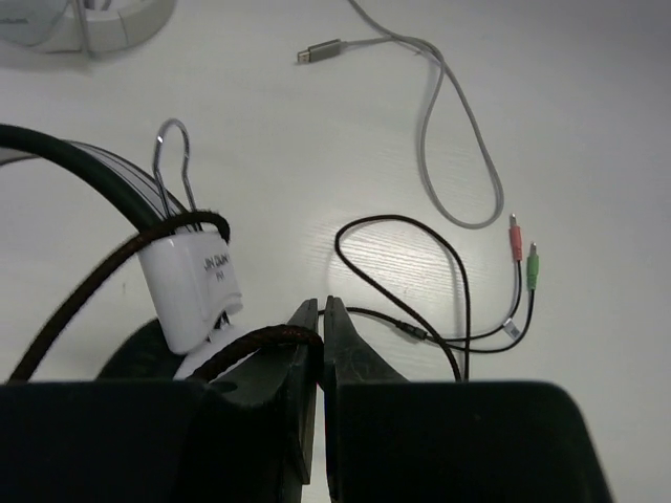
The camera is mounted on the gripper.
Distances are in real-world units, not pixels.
(1) How much is the distance from the point at (x=553, y=474) to the point at (x=470, y=224)?
Solution: roughly 39.4 cm
(2) What's the as-the-crow-flies distance from the point at (x=434, y=66) to the point at (x=336, y=194)?
Solution: roughly 18.7 cm
(3) Give me the depth of the point at (x=375, y=267).
Solution: roughly 38.5 cm
